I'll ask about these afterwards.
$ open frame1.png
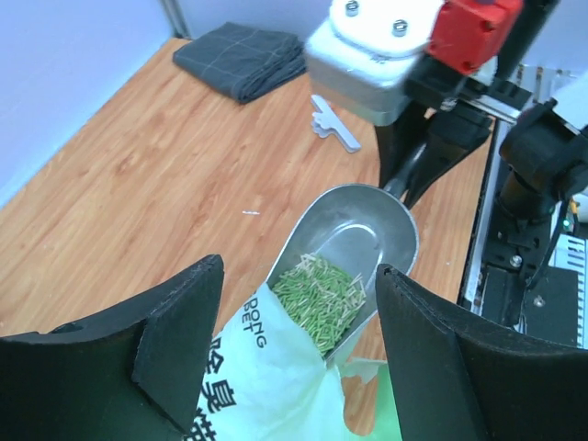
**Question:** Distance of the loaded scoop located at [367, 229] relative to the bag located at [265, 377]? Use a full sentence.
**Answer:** Measured point to point, the bag located at [265, 377] and the loaded scoop located at [367, 229] are 12.8 cm apart.

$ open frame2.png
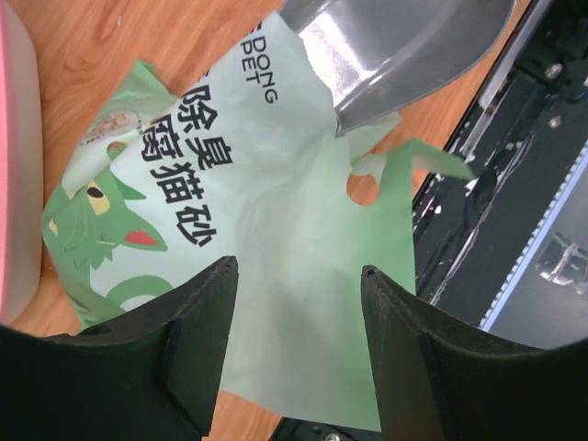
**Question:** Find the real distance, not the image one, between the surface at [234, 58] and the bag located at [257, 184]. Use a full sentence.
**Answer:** Measured point to point, the surface at [234, 58] and the bag located at [257, 184] are 6.9 cm apart.

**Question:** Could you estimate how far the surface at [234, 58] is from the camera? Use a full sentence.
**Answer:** The camera is separated from the surface at [234, 58] by 17.7 cm.

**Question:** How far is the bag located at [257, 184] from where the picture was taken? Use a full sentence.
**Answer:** The camera sees the bag located at [257, 184] at a depth of 21.3 cm.

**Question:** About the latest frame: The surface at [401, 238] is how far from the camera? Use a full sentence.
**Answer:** The distance between the lens and the surface at [401, 238] is 18.5 cm.

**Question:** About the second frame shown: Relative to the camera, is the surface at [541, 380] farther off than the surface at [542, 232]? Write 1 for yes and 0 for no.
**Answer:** 0

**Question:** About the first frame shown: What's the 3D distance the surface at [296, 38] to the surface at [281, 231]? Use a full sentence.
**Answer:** The surface at [281, 231] lies at a distance from the surface at [296, 38] of about 42.9 cm.

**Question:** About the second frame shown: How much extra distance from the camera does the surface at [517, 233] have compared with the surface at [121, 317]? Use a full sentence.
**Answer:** Compared with the surface at [121, 317], the surface at [517, 233] is farther from the lens by 28.0 cm.

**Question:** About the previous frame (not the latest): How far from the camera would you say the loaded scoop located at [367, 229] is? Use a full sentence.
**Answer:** The estimated depth of the loaded scoop located at [367, 229] from the camera is 27.5 cm.

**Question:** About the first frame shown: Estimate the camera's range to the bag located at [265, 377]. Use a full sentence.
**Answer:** The bag located at [265, 377] lies at roughly 23.2 cm from the camera.

